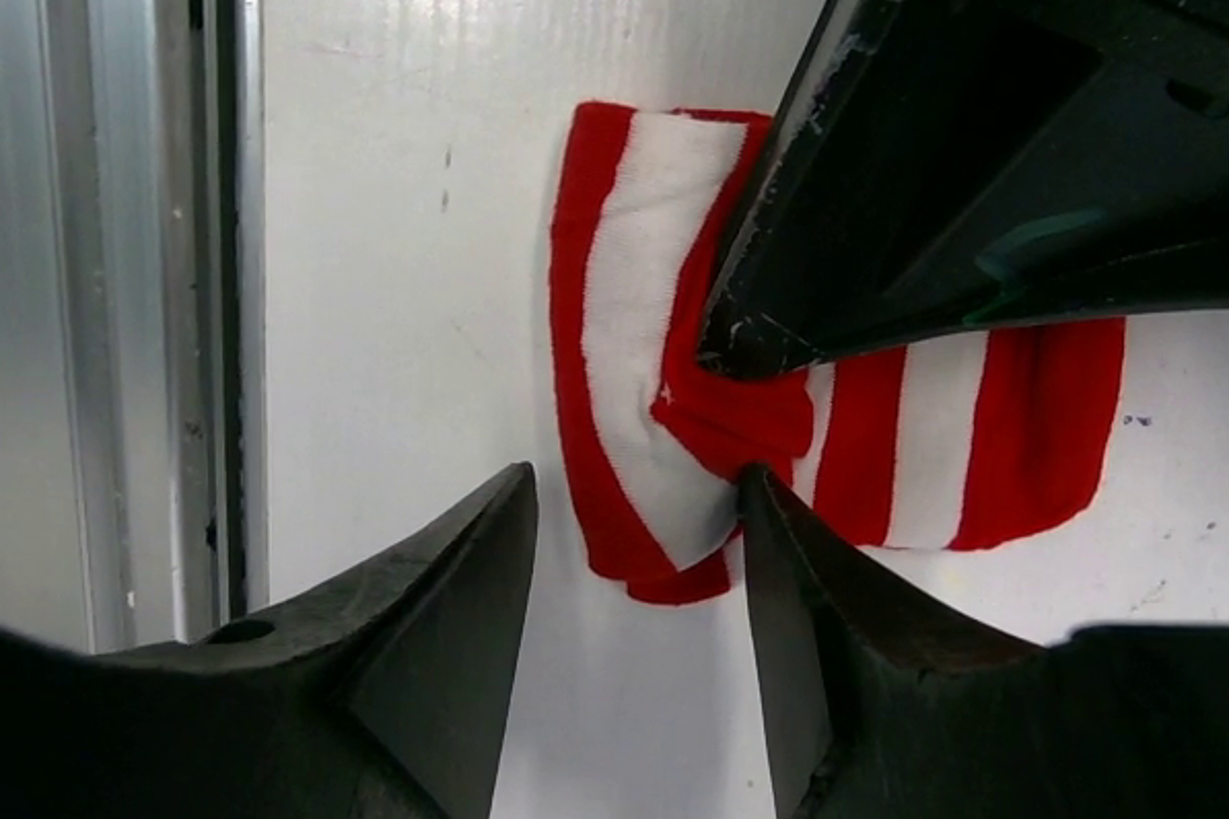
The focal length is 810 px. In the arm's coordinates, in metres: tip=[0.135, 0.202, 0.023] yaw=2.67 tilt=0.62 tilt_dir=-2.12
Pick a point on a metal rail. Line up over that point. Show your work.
Metal rail: pixel (134, 266)
Going straight down, the gripper lands at: (636, 479)
Error right in the picture ≈ -0.094 m
Error up in the picture ≈ 0.039 m
Picture right, in the arm's axes = (cos(yaw), sin(yaw)) = (cos(2.67), sin(2.67)) = (-0.891, 0.454)
Picture up, in the arm's axes = (-sin(yaw), cos(yaw)) = (-0.454, -0.891)
Move = error right × picture right + error up × picture up = -0.094 × (-0.891, 0.454) + 0.039 × (-0.454, -0.891) = (0.066, -0.077) m
Target = tip + move = (0.135, 0.202) + (0.066, -0.077) = (0.201, 0.125) m
Distance to move = √(0.066² + (-0.077)²) = 0.101 m
Lined up before the move (within 0.02 m)? 0.101 ≥ 0.02, so no
